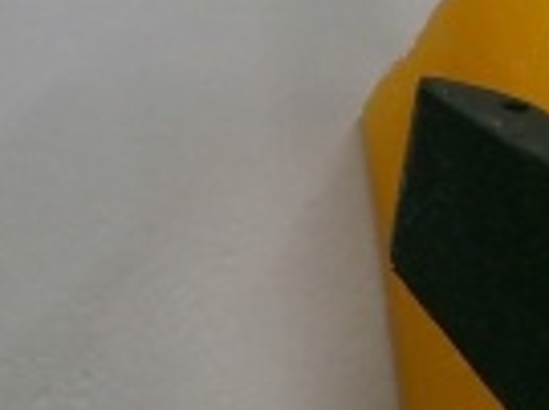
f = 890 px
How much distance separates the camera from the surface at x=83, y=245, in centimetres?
18.7 cm
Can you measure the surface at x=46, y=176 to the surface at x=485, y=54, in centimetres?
9.1 cm
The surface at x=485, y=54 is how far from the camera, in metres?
0.166 m
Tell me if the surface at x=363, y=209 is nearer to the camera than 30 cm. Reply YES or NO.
YES
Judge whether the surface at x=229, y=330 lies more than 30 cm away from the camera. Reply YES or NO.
NO
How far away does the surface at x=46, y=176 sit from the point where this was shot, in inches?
7.5 in
